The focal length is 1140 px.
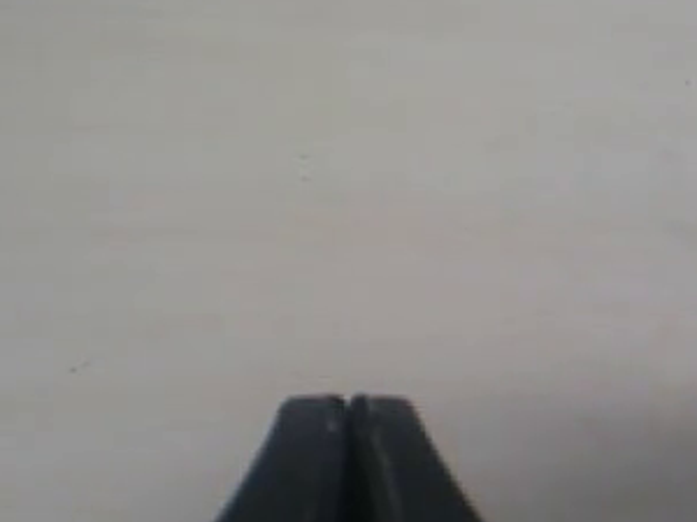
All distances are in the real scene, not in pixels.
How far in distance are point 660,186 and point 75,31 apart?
289 mm

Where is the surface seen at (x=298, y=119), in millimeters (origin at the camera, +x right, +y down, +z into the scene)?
(-23, -65, 516)

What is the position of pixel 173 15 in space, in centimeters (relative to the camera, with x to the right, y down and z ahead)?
(-9.1, -12.7, 58.2)

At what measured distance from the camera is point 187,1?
59.8 centimetres

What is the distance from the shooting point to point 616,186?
1.638ft

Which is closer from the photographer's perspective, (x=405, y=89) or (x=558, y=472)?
(x=558, y=472)

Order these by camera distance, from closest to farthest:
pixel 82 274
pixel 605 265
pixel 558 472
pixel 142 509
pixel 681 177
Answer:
1. pixel 142 509
2. pixel 558 472
3. pixel 82 274
4. pixel 605 265
5. pixel 681 177

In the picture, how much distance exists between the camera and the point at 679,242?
18.56 inches

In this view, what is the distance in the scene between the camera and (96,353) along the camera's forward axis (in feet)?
1.264

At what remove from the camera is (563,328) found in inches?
16.55

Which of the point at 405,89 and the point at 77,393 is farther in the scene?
the point at 405,89

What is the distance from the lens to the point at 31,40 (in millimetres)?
547

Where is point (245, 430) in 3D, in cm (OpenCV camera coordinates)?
(-3.3, 5.3, 36.6)

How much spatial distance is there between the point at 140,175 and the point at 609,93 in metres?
0.241

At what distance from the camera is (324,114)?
52.2 cm

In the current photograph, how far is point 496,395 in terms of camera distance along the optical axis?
0.390m

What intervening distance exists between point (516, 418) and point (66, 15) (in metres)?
0.325

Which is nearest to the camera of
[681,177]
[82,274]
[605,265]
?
[82,274]

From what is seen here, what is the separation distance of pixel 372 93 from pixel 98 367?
0.219 metres

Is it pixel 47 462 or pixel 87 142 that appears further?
pixel 87 142

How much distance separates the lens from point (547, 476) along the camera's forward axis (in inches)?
14.33

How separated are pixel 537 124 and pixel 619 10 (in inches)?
5.93

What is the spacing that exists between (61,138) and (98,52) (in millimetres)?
77
